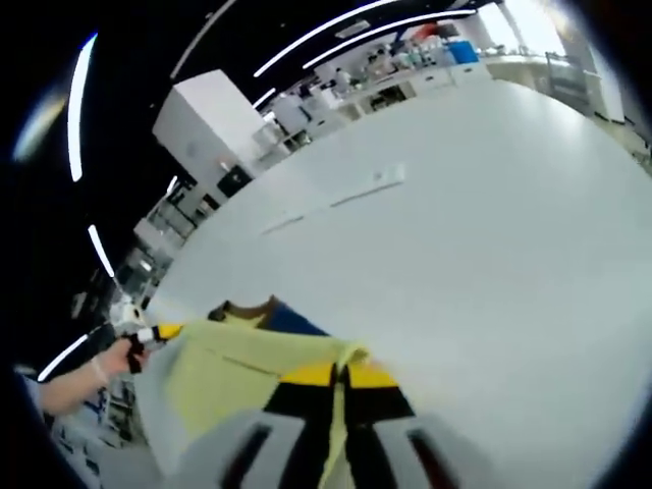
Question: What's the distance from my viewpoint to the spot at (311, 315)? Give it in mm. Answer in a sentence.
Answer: It's roughly 203 mm from the lens.

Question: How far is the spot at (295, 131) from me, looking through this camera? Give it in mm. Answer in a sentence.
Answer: The camera is 2050 mm from the spot at (295, 131).

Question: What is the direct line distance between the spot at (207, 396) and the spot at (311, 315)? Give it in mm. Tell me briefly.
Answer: Around 166 mm, point to point.

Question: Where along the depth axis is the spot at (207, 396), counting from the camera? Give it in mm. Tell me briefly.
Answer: Somewhere near 178 mm.

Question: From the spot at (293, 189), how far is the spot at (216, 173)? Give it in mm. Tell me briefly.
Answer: Approximately 2826 mm.

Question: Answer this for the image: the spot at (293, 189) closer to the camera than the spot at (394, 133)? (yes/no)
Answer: No

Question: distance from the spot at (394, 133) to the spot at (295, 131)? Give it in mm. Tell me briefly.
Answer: Approximately 2106 mm.

